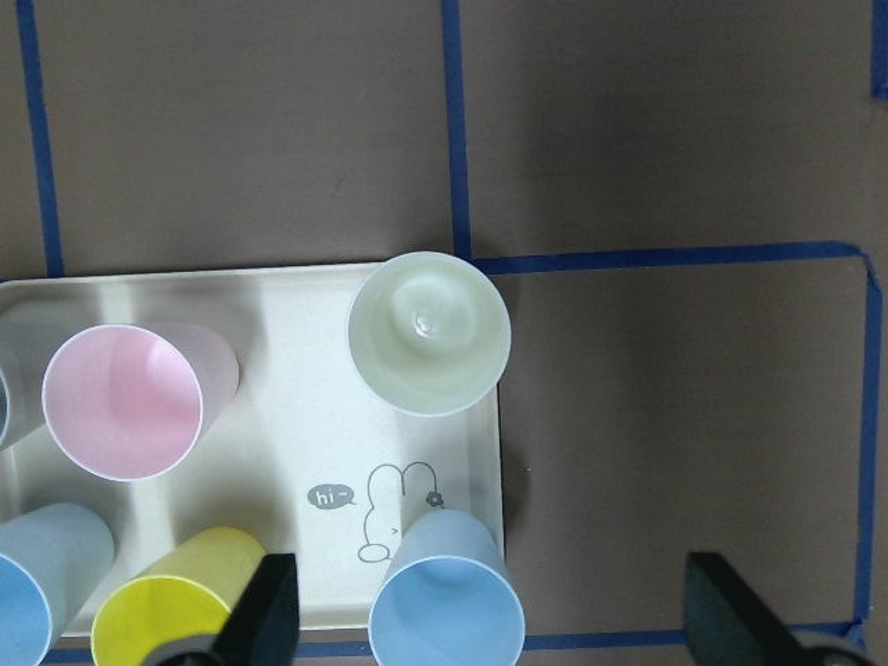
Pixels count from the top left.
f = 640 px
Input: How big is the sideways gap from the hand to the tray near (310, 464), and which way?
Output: left: 0.098 m
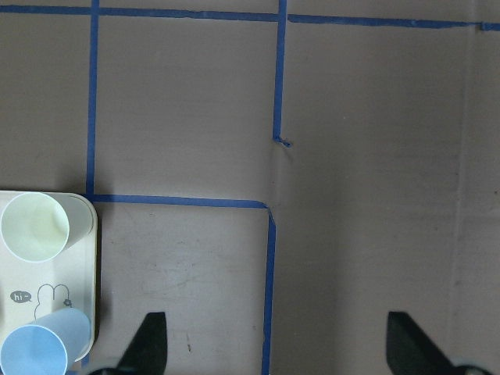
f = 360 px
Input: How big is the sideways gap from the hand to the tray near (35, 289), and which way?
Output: left: 0.303 m
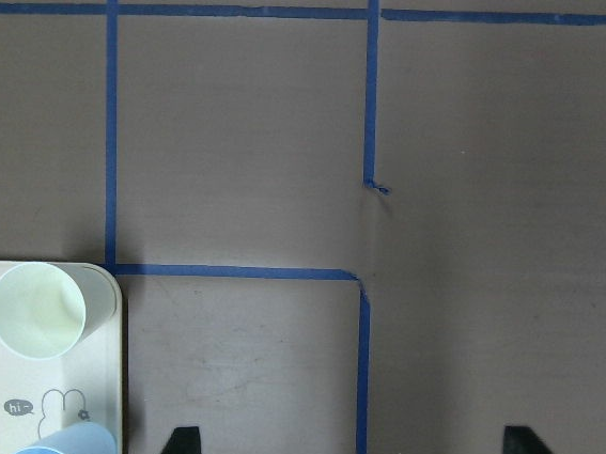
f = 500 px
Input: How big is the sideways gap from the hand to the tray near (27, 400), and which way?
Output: left: 0.295 m
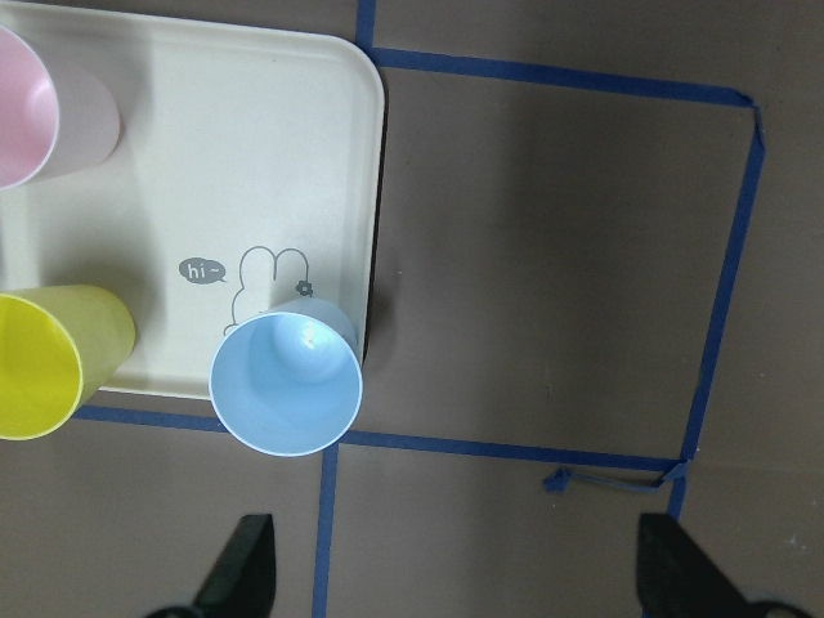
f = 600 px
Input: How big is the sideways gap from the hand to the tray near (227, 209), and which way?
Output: left: 0.127 m
